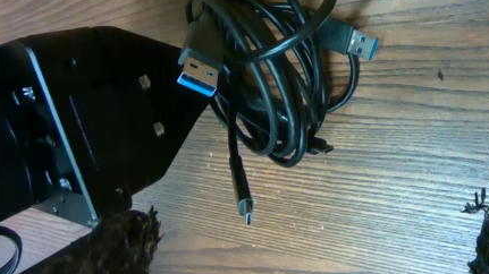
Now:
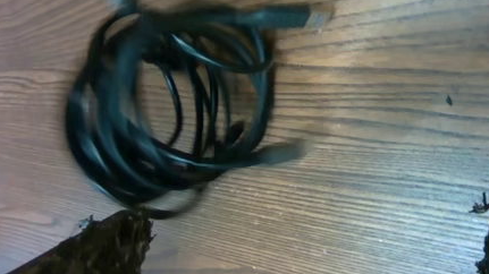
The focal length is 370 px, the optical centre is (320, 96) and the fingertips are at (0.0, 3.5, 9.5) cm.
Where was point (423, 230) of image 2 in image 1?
[417, 202]
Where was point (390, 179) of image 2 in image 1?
[385, 154]
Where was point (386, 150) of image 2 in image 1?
[380, 125]
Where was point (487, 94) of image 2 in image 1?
[477, 68]
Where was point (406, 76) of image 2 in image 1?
[399, 52]
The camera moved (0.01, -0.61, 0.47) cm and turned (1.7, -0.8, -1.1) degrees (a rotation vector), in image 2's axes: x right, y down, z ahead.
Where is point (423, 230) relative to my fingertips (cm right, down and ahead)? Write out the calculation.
Same point in image 1: (417, 202)
Lens distortion: small
Corrected for the turn = (417, 202) rotated by (-1.7, 0.8, 1.1) degrees = (421, 216)
Disparity in y = 216 − 230 = -14 px
Pixels from centre = 216 − 96 = 120 px
Depth = (focal length × move down − pixels from centre × move ahead) ÷ disparity = (370 × (-0.61) − 120 × 0.47) ÷ (-14) = (-225.7 − 56.4) ÷ (-14) = -282.1 ÷ (-14) = 20.2 cm
Right of the camera = (x − centre x) × depth ÷ focal length = (423 − 320) × 20.2 ÷ 370 = 5.6 cm
Down from the camera = (y − centre y) × depth ÷ focal length = (230 − 96) × 20.2 ÷ 370 = 7.3 cm
From the fingertips = (right, down, depth) − fingertips = (5.6, 7.3, 20.2) − (0.0, 3.5, 9.5) = (5.6, 3.8, 10.7) cm
If I closed now, would that point be between the fingertips? no
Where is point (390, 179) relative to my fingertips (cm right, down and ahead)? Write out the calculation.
Same point in image 1: (385, 154)
Lens distortion: small
Corrected for the turn = (385, 154) rotated by (-1.7, 0.8, 1.1) degrees = (389, 167)
Disparity in y = 167 − 179 = -12 px
Pixels from centre = 167 − 96 = 71 px
Depth = (focal length × move down − pixels from centre × move ahead) ÷ disparity = (370 × (-0.61) − 71 × 0.47) ÷ (-12) = (-225.7 − 33.37) ÷ (-12) = -259.07 ÷ (-12) = 21.6 cm
Right of the camera = (x − centre x) × depth ÷ focal length = (390 − 320) × 21.6 ÷ 370 = 4.1 cm
Down from the camera = (y − centre y) × depth ÷ focal length = (179 − 96) × 21.6 ÷ 370 = 4.8 cm
From the fingertips = (right, down, depth) − fingertips = (4.1, 4.8, 21.6) − (0.0, 3.5, 9.5) = (4.1, 1.3, 12.1) cm
If I closed now, would that point be between the fingertips? no
